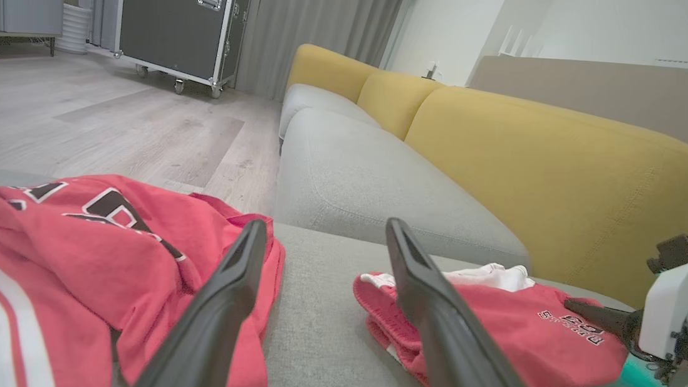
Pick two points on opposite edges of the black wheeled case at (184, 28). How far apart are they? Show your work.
Real size ≈ 73.0 cm
Opposite edges: (120, 25), (228, 31)
Apparent size = √((228 - 120)² + (31 - 25)²) = 108 px
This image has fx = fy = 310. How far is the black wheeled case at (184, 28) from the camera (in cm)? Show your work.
Depth = focal length · real size / apparent size = 310 · 73.0 / 108 = 209.5 cm
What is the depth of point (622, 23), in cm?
121.9
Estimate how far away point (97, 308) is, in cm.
16.2
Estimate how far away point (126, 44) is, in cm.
210.0
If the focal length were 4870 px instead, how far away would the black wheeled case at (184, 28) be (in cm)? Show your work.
Depth = focal length · real size / apparent size = 4870 · 73.0 / 108 = 3291.8 cm
